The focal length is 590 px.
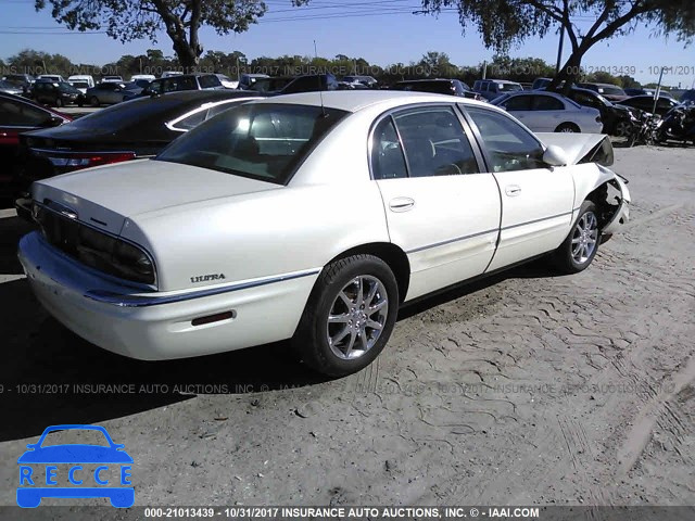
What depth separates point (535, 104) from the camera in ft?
53.3

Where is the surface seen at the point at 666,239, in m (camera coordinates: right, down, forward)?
(3.64, -0.24, 6.72)

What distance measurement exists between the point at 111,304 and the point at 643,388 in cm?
296

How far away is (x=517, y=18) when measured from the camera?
26047 millimetres

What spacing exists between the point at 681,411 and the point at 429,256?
1.62 metres

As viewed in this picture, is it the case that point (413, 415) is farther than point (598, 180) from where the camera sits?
No

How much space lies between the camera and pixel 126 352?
106 inches

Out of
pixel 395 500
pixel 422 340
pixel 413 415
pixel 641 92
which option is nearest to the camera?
pixel 395 500

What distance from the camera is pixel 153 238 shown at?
8.43 ft

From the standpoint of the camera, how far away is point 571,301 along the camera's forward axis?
476 cm

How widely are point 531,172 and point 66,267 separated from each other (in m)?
3.25

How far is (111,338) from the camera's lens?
2.69 meters

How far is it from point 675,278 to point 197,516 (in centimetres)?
476

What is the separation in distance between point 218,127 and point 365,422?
86.1 inches

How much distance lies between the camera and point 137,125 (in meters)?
5.50

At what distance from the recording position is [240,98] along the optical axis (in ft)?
21.1

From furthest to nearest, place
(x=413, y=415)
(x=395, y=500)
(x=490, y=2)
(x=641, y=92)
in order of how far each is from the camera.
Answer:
(x=641, y=92) > (x=490, y=2) > (x=413, y=415) > (x=395, y=500)

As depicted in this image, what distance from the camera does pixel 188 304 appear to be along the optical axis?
267cm

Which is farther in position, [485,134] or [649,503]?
[485,134]

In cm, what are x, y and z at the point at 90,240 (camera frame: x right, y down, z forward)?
(-125, -10, 286)

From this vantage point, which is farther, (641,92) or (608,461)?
(641,92)

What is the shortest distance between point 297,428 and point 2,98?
20.4ft

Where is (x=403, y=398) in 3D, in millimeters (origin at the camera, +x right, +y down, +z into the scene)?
(309, 764, 3246)
